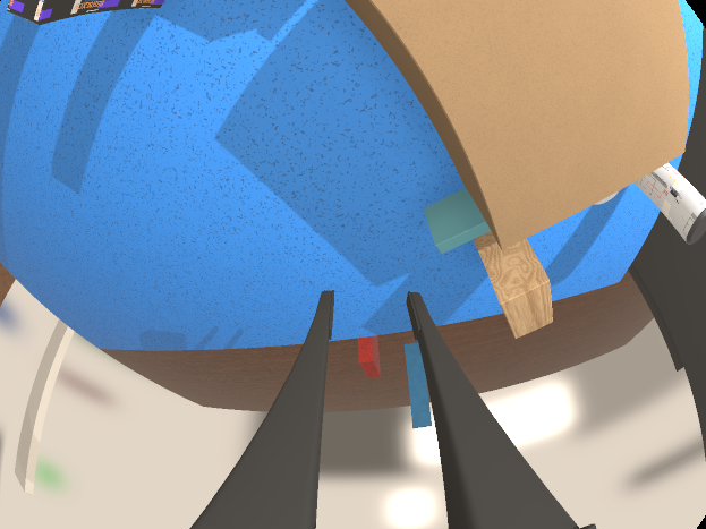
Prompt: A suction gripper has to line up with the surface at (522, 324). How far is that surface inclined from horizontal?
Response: 0 degrees

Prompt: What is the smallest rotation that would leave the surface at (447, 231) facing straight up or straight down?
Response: 90 degrees

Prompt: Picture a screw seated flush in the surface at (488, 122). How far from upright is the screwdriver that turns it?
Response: 0 degrees

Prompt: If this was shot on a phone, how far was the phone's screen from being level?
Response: 47 degrees

